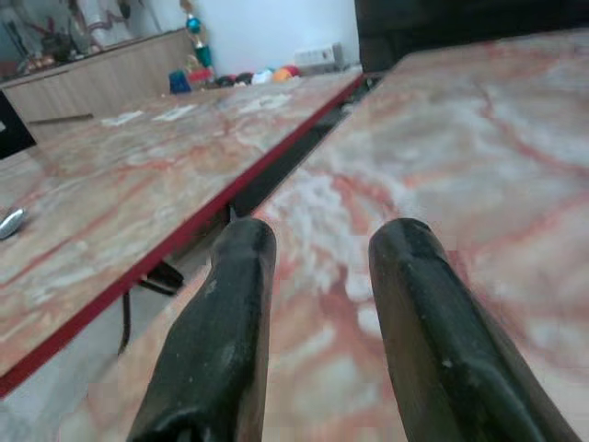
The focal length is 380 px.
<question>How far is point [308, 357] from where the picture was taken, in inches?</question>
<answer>8.9 inches</answer>
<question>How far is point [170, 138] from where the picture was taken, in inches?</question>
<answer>29.7 inches</answer>
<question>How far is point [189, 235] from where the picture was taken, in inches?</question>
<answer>17.1 inches</answer>
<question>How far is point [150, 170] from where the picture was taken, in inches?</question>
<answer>24.3 inches</answer>
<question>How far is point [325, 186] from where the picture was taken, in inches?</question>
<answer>15.7 inches</answer>
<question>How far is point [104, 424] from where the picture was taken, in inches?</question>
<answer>8.8 inches</answer>
